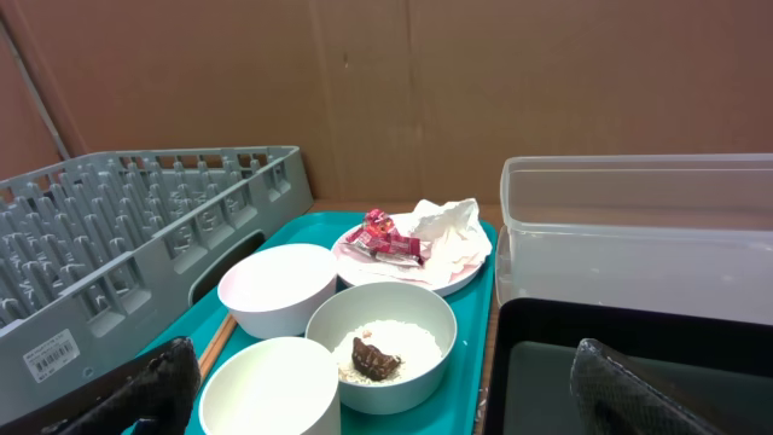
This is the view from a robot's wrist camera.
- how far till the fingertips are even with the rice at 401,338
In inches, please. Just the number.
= 7.8
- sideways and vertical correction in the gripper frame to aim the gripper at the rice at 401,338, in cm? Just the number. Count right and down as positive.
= (1.5, 17.0)
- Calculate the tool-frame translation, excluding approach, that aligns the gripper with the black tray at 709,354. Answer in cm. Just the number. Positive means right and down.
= (24.8, 14.8)
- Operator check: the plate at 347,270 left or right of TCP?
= left
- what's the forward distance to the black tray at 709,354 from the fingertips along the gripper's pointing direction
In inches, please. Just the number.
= 6.1
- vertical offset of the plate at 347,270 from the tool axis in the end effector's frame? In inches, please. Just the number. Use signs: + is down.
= 7.2
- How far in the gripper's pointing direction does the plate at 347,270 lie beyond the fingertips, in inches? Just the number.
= 12.9
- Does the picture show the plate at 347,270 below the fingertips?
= no
